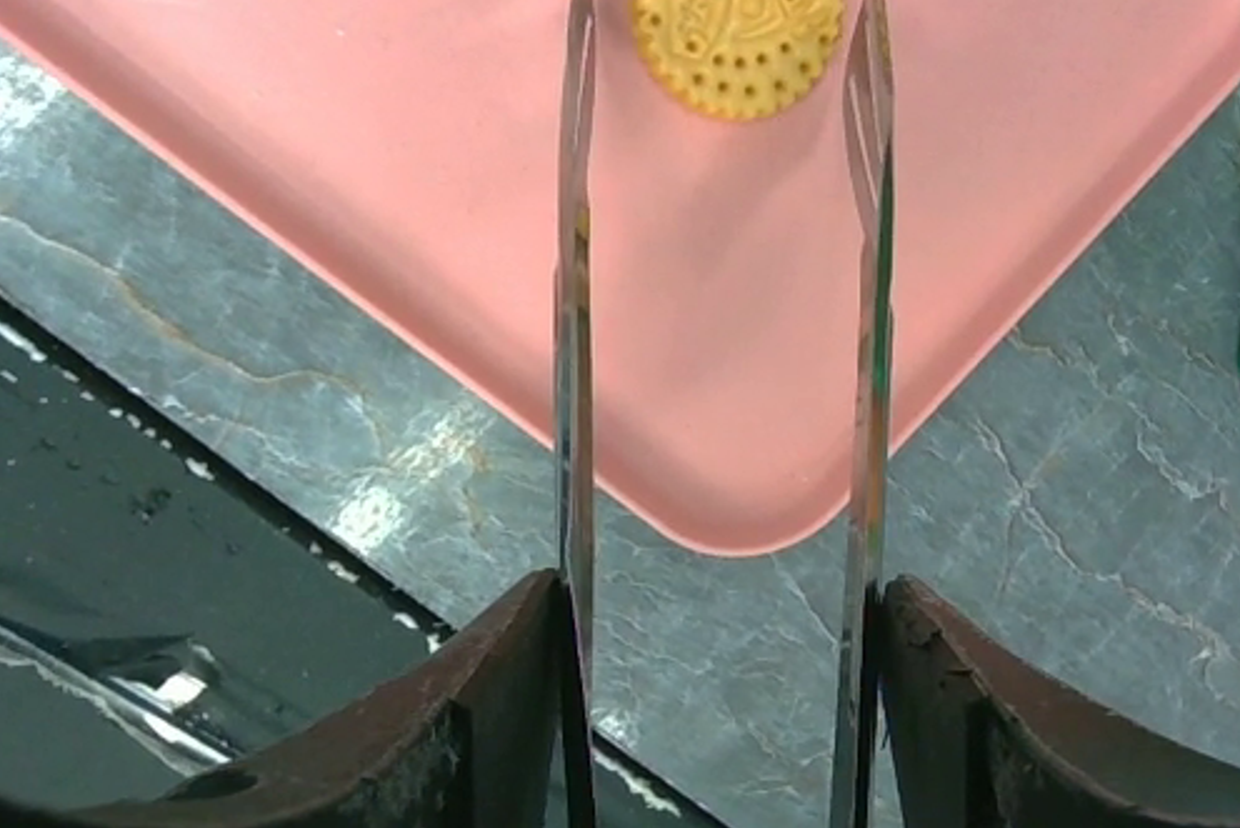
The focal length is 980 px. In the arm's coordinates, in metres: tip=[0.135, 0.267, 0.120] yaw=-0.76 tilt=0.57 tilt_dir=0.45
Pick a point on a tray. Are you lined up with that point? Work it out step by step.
Tray: pixel (333, 51)
Going straight down, the gripper lands at: (624, 404)
Offset right in the picture ≈ -0.058 m
Offset up in the picture ≈ 0.081 m
Picture right, in the arm's axes = (cos(yaw), sin(yaw)) = (cos(-0.76), sin(-0.76)) = (0.725, -0.689)
Picture up, in the arm's axes = (-sin(yaw), cos(yaw)) = (0.689, 0.725)
Move = offset right × picture right + offset up × picture up = -0.058 × (0.725, -0.689) + 0.081 × (0.689, 0.725) = (0.014, 0.099) m
New position = tip + move = (0.135, 0.267) + (0.014, 0.099) = (0.149, 0.366) m
Length of the move = √(0.014² + 0.099²) = 0.100 m
Lined up (within 0.02 m)? 0.100 ≥ 0.02, so no
